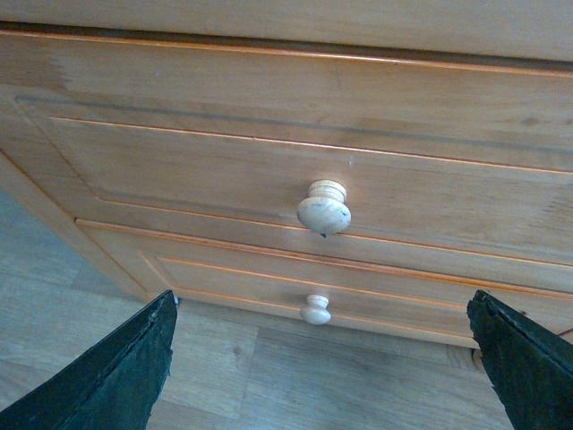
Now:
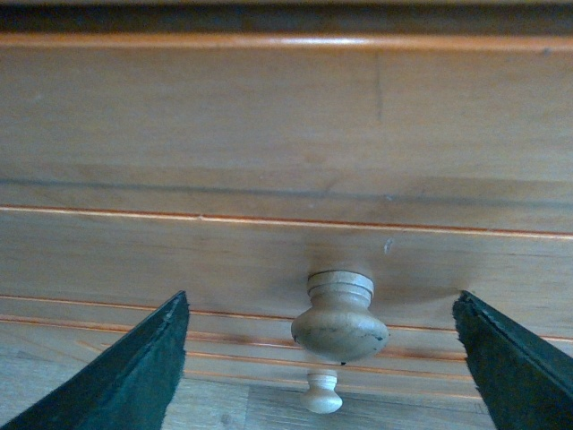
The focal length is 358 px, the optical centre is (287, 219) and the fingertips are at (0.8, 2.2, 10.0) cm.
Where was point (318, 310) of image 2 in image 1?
[311, 197]
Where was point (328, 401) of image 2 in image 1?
[320, 312]
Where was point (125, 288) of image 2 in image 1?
[193, 193]
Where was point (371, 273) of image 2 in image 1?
[344, 183]
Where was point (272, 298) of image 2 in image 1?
[287, 204]
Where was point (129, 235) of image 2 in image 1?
[213, 148]
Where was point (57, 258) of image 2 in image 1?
[163, 166]
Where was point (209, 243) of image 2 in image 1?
[255, 156]
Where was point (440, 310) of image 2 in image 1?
[385, 216]
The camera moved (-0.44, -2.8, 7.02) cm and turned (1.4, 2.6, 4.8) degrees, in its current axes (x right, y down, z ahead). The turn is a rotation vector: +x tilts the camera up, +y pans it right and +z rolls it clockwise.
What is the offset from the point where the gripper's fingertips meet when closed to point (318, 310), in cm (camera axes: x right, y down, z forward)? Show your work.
In image 1: (311, 197)
Lens distortion: small
With the camera's turn undone = (311, 197) rotated by (-1.4, -2.6, -4.8) degrees = (293, 205)
Parallax in y = 205 - 310 = -105 px
Pixels from centre = 205 - 219 = -14 px
Depth = (focal length * move down - pixels from centre * move ahead) / parallax = (358 * (-2.8) - (-14) * 7.02) / (-105) = (-1002.4 - (-98.28)) / (-105) = -904.12 / (-105) = 8.6 cm
Right of the camera = (x - centre x) * depth / focal length = (318 - 287) * 8.6 / 358 = 0.7 cm
Down from the camera = (y - centre y) * depth / focal length = (310 - 219) * 8.6 / 358 = 2.2 cm
Offset = (right, down, depth) - fingertips = (0.7, 2.2, 8.6) - (0.8, 2.2, 10.0) = (-0.1, 0.0, -1.4) cm
Between the fingers? yes
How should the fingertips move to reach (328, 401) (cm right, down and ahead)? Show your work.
In image 1: (320, 312)
Lens distortion: small
With the camera's turn undone = (320, 312) rotated by (-1.4, -2.6, -4.8) degrees = (312, 319)
Parallax in y = 319 - 401 = -82 px
Pixels from centre = 319 - 219 = 100 px
Depth = (focal length * move down - pixels from centre * move ahead) / parallax = (358 * (-2.8) - 100 * 7.02) / (-82) = (-1002.4 - 702) / (-82) = -1704.4 / (-82) = 20.8 cm
Right of the camera ~ 2.4 cm
Down from the camera ~ 10.8 cm
Offset = (right, down, depth) - fingertips = (2.4, 10.8, 20.8) - (0.8, 2.2, 10.0) = (1.6, 8.6, 10.8) cm
Between the fingers? no
